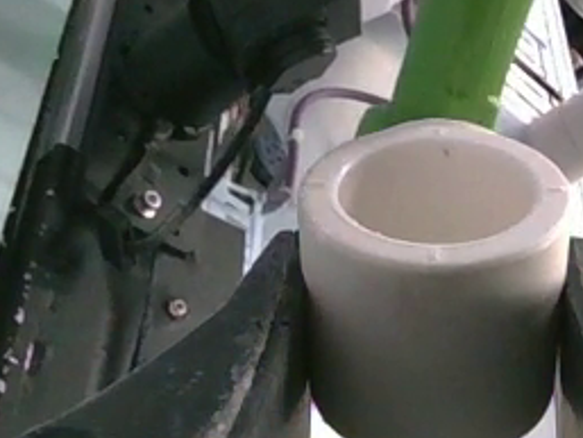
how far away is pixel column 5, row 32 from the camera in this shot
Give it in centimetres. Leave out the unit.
51.5

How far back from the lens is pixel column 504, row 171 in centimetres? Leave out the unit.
12.5

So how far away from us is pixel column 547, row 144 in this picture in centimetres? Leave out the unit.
90.4

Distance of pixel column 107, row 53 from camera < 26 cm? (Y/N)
N

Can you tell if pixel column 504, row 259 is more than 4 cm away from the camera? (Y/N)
Y

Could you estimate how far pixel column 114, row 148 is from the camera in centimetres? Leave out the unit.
51.4

